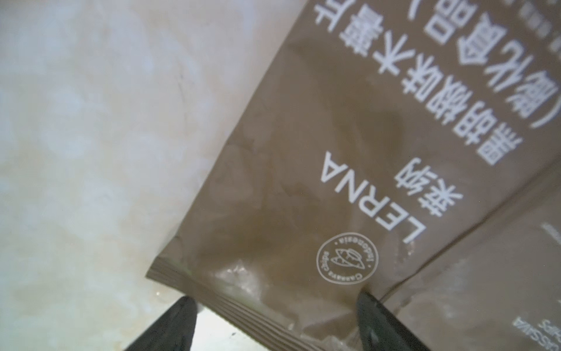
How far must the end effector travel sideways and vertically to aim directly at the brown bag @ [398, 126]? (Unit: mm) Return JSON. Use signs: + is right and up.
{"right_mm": 44, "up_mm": 74}
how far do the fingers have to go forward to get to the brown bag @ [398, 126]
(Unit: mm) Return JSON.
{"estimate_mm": 11}
